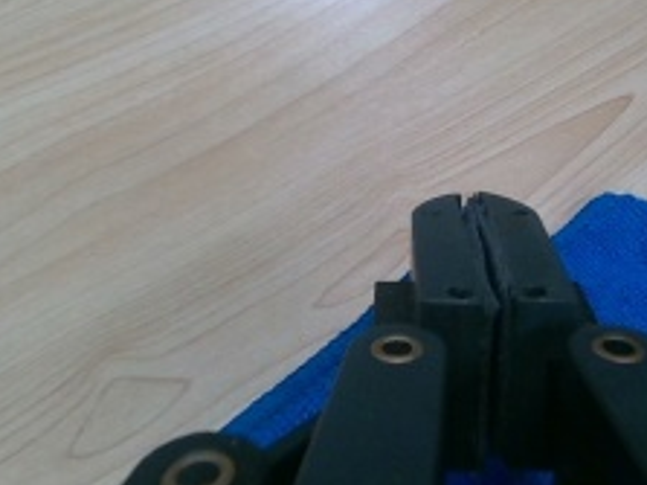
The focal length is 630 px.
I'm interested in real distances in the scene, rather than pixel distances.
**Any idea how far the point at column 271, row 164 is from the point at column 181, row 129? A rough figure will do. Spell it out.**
thirty-three millimetres

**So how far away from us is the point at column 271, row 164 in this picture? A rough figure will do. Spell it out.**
one hundred ninety-nine millimetres

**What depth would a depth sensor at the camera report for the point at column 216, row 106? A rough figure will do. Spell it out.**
two hundred twelve millimetres

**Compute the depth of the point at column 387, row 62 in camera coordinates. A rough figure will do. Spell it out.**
two hundred nineteen millimetres

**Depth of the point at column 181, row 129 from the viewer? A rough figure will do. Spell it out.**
two hundred seven millimetres

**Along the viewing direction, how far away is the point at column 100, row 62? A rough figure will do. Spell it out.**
two hundred twenty-three millimetres

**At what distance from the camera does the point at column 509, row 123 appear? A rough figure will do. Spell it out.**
two hundred four millimetres

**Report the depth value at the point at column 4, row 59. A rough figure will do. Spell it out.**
two hundred twenty-four millimetres

